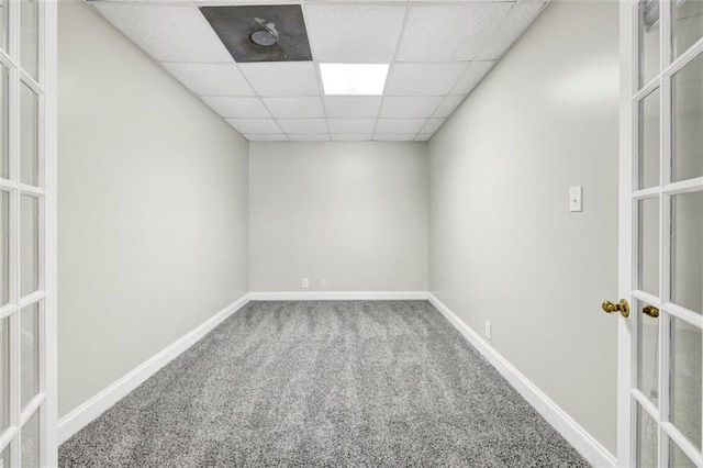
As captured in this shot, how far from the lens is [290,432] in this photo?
169 centimetres

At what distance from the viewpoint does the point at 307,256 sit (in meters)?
4.70

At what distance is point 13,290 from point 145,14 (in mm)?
1722

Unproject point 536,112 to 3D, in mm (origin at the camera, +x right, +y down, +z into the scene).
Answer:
(1079, -707, 1936)

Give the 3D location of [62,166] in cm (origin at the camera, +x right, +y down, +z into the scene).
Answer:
(-142, -33, 163)

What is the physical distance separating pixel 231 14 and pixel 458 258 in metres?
2.76

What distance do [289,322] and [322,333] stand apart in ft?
1.77

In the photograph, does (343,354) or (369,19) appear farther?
(343,354)

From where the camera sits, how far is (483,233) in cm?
272

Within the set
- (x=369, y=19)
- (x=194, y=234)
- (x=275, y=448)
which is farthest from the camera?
(x=194, y=234)

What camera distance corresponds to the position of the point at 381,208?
4.69 metres

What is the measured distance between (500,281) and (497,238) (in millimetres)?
316

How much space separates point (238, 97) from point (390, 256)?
2.78 m

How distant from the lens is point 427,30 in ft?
6.71

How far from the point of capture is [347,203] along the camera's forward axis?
468 cm

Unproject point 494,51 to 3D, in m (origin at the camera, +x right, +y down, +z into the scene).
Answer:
(0.98, -1.25, 2.28)

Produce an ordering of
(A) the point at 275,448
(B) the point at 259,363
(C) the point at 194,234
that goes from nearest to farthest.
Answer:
(A) the point at 275,448 < (B) the point at 259,363 < (C) the point at 194,234

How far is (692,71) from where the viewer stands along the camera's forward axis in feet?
2.73

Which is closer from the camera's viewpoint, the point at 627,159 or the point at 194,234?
the point at 627,159

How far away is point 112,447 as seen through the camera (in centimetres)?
158

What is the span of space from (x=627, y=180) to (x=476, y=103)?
6.69ft

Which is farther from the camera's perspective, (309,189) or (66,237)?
(309,189)

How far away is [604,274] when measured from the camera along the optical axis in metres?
1.42
